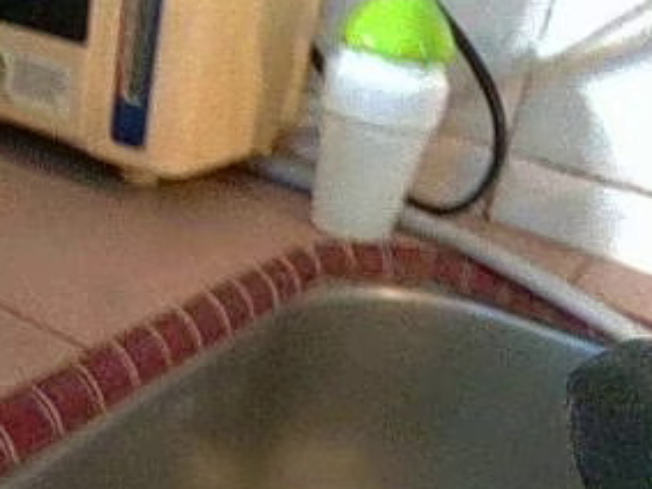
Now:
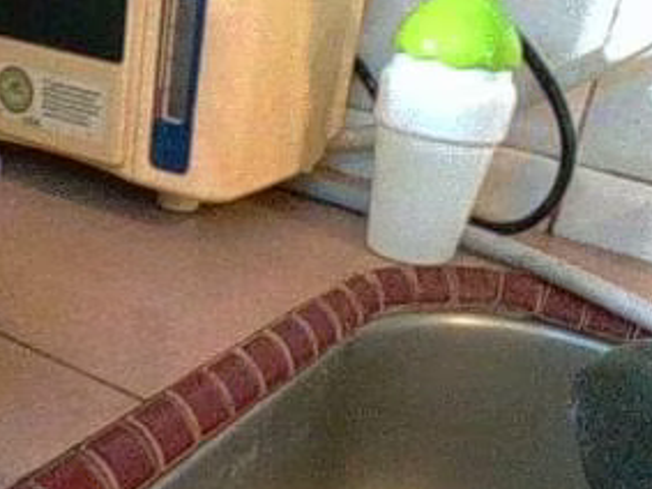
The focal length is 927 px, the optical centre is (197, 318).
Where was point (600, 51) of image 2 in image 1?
[532, 49]
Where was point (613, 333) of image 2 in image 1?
[533, 310]
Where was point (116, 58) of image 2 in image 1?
[81, 41]
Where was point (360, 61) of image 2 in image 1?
[316, 49]
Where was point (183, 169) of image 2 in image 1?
[141, 145]
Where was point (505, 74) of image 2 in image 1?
[439, 68]
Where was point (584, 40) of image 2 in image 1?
[518, 37]
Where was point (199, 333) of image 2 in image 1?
[146, 293]
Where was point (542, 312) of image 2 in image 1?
[469, 289]
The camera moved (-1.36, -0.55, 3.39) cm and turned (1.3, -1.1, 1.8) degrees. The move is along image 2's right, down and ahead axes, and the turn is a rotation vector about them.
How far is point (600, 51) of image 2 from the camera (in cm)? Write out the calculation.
In image 1: (532, 49)
Lens distortion: small
With the camera's turn undone = (532, 49) rotated by (-1.3, 1.1, -1.8) degrees = (542, 59)
Shift in x = 542 - 600 = -58 px
Pixels from centre = 542 - 197 = 345 px
Depth = (focal length * move right - pixels from centre * move ahead) / shift = (927 * (-1.36) - 345 * 3.39) / (-58) = (-1260.72 - 1169.55) / (-58) = -2430.27 / (-58) = 41.9 cm
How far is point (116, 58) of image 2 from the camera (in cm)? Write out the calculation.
In image 1: (81, 41)
Lens distortion: small
With the camera's turn undone = (81, 41) rotated by (-1.3, 1.1, -1.8) degrees = (91, 68)
Shift in x = 91 - 116 = -25 px
Pixels from centre = 91 - 197 = -106 px
Depth = (focal length * move right - pixels from centre * move ahead) / shift = (927 * (-1.36) - (-106) * 3.39) / (-25) = (-1260.72 - (-359.34)) / (-25) = -901.38 / (-25) = 36.1 cm
